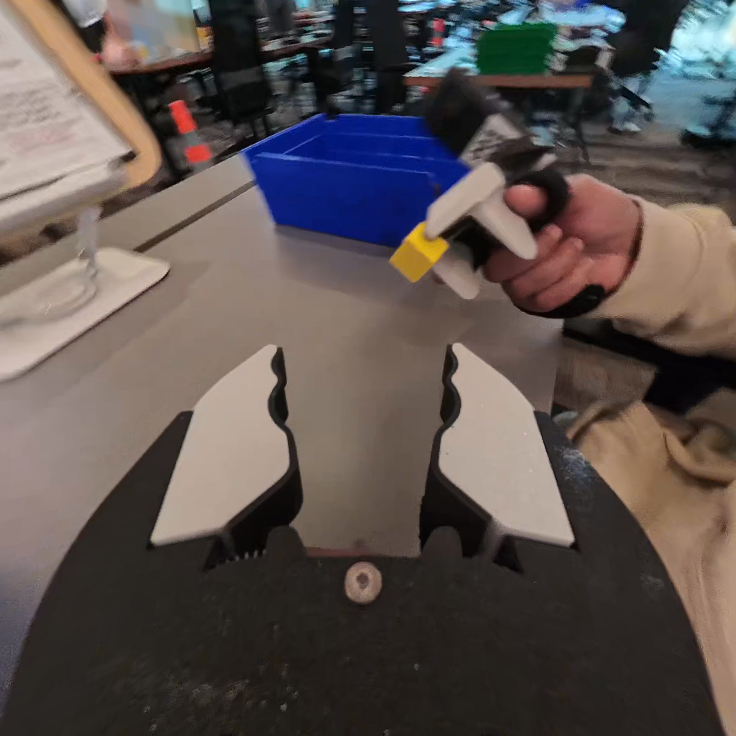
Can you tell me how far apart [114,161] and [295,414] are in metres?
0.322

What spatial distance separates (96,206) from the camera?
1.139ft

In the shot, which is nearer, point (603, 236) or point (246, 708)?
point (246, 708)

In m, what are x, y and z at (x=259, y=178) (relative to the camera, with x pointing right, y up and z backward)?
(-0.156, 0.272, -0.444)

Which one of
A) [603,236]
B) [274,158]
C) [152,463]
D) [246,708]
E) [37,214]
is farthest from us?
[274,158]

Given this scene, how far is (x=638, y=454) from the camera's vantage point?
0.300 meters

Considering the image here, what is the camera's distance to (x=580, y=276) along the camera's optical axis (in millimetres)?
216

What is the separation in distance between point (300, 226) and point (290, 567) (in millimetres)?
510

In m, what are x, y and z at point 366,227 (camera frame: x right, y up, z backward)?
(-0.002, 0.193, -0.424)

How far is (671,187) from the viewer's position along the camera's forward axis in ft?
6.782

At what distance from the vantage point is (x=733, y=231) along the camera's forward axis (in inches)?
9.51

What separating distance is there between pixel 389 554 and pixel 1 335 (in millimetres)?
488

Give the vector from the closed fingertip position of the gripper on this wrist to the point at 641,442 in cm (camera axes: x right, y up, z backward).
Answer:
(27.1, -8.3, -16.1)

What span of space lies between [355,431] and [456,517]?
187mm

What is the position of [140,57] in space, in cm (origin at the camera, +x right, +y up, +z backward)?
(-145.2, 198.3, -197.1)

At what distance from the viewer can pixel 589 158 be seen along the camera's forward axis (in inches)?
97.50

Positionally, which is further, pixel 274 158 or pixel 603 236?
pixel 274 158

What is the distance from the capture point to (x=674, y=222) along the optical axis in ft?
0.768

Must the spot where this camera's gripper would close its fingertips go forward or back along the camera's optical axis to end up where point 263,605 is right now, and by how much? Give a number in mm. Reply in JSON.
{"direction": "back", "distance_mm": 97}

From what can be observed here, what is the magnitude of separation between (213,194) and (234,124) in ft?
8.407

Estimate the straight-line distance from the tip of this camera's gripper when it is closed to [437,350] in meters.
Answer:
0.175

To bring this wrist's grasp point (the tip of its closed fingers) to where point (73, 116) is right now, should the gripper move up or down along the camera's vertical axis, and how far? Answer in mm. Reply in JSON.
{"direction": "up", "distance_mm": 240}

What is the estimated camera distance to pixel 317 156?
1.811ft

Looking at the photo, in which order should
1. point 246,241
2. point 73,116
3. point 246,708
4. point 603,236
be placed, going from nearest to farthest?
point 246,708, point 603,236, point 73,116, point 246,241

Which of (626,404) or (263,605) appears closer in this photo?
(263,605)

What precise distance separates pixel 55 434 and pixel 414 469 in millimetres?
308

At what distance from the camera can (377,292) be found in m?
0.369
